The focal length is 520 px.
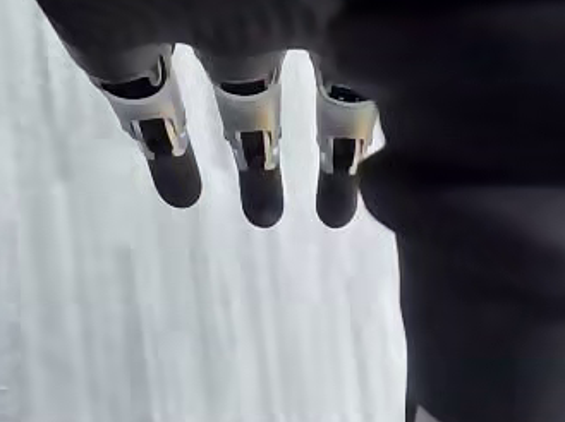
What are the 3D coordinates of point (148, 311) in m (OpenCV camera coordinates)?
(-0.158, 0.121, 0.630)

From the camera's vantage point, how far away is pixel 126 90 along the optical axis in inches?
5.44

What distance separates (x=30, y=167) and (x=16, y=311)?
0.489 feet

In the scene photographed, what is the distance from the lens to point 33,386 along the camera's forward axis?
527 millimetres

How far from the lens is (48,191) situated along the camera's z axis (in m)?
0.591

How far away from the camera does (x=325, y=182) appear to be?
0.528ft

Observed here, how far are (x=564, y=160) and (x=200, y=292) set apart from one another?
66.1 centimetres

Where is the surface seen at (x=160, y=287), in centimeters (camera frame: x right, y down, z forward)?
(-14.8, 9.6, 65.0)

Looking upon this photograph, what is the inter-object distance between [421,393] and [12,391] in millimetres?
533

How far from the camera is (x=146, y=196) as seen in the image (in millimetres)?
668

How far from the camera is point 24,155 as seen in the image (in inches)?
23.05

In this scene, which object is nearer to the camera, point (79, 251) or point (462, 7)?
point (462, 7)

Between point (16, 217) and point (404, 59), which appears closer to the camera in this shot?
point (404, 59)

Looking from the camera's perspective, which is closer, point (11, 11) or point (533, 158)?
point (533, 158)

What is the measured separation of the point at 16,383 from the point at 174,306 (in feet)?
0.619

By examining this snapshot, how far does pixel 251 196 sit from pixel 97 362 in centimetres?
46.4

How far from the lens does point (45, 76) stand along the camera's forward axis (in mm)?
622

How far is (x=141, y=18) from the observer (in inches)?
3.85

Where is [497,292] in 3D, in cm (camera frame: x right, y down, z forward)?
(2.8, 1.0, 6.3)

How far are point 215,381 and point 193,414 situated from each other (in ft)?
0.171

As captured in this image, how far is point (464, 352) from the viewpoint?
0.072 meters
